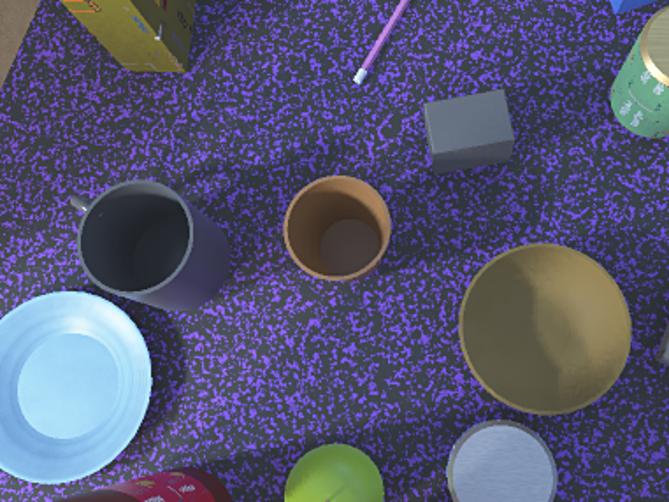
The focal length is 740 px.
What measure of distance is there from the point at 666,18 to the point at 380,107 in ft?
0.836

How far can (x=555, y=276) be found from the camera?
0.611m

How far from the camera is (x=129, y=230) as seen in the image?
2.147ft

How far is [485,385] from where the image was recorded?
574mm

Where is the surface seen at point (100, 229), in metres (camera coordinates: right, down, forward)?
(-0.186, -0.018, 0.610)

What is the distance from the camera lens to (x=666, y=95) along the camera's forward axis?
21.64 inches

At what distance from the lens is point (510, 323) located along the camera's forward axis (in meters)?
0.619

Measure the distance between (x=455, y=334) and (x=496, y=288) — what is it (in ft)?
0.173

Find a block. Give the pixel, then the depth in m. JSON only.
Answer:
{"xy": [469, 130], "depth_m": 0.598}

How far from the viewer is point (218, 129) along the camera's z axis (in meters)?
0.695

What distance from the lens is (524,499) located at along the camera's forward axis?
56.2 centimetres

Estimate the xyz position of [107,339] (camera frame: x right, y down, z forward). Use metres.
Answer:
(-0.195, 0.076, 0.662)

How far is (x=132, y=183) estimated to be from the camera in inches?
23.00
